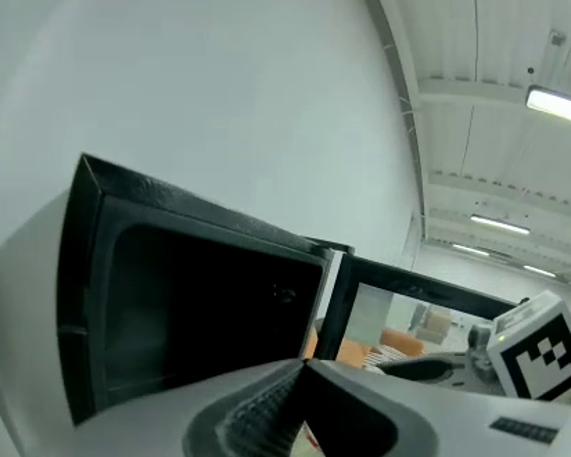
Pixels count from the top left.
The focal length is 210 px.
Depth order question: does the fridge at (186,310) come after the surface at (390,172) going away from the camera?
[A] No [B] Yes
[A] No
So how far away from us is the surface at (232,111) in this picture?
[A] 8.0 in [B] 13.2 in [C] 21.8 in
[C] 21.8 in
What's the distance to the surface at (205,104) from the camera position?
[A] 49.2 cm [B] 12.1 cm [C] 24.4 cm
[A] 49.2 cm
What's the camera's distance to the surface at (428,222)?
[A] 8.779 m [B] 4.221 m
[B] 4.221 m
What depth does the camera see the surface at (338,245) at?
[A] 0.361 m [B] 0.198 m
[A] 0.361 m
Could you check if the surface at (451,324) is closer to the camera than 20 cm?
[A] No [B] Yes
[A] No
